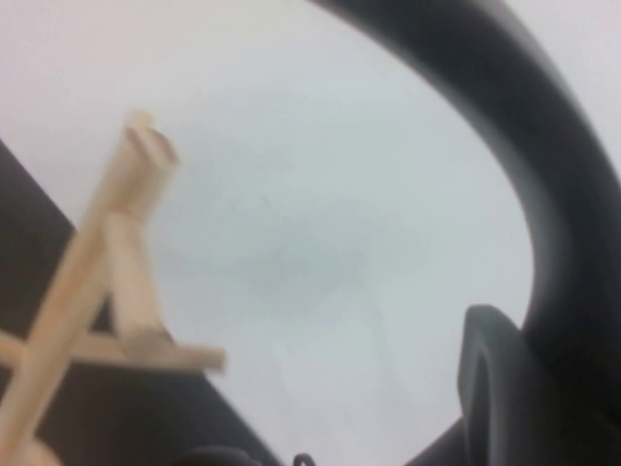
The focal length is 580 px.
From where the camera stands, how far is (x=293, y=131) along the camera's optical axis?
1.870ft

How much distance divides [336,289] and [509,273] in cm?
15.9

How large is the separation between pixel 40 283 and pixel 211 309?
159 mm

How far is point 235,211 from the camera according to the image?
590 mm

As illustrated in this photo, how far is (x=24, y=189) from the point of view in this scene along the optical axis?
612 mm

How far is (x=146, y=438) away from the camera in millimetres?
495

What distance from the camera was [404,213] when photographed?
0.545 meters

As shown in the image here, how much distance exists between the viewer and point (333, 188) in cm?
56.2

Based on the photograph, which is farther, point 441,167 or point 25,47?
point 25,47

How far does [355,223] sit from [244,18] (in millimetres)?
228

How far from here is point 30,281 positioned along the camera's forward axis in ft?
1.760

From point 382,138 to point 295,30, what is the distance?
0.135 metres

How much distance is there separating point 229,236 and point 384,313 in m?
0.173

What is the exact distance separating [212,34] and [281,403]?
37.2 centimetres

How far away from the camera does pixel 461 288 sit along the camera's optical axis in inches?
21.11

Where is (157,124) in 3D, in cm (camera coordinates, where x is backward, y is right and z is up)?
(-60.6, -14.9, 11.9)

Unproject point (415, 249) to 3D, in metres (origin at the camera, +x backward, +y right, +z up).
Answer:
(-0.544, 0.105, -0.010)

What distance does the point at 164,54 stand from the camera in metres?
0.600

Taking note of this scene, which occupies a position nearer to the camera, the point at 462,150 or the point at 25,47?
the point at 462,150

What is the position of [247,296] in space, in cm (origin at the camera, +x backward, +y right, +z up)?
(-59.0, -5.5, -5.8)
